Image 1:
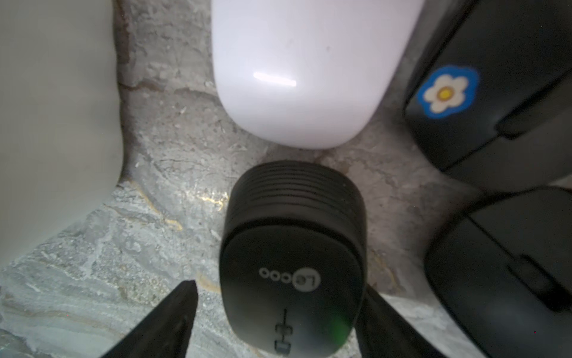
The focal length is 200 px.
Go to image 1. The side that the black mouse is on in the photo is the right.
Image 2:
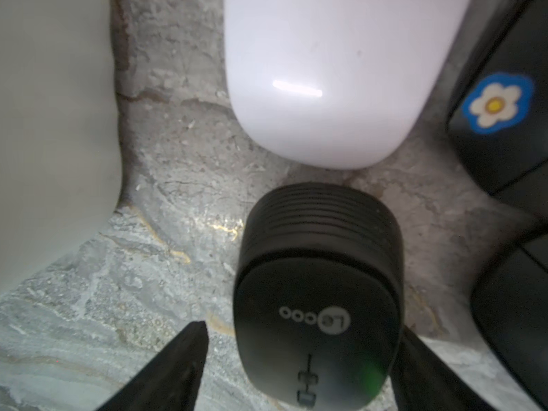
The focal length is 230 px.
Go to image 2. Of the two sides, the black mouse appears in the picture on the right.
